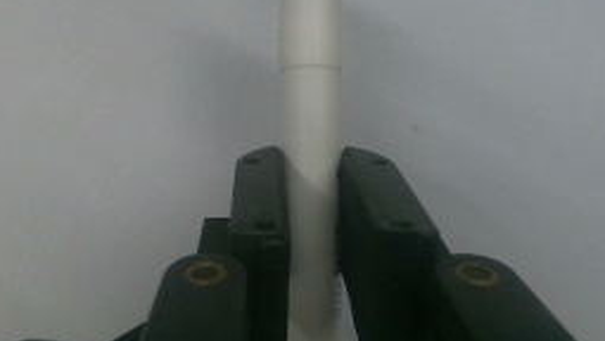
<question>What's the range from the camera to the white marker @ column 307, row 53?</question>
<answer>around 3.3 in</answer>
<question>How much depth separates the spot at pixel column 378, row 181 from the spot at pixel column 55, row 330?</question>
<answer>around 1.5 in</answer>
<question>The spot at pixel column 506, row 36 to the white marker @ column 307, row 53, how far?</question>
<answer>around 3.6 in</answer>
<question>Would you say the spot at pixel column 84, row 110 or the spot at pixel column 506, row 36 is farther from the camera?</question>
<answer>the spot at pixel column 506, row 36</answer>
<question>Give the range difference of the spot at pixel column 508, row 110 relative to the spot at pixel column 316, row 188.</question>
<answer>around 2.4 in</answer>
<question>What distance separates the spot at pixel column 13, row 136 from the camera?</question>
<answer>around 5.0 in</answer>
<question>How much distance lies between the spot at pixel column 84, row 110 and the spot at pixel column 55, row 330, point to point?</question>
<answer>around 2.2 in</answer>
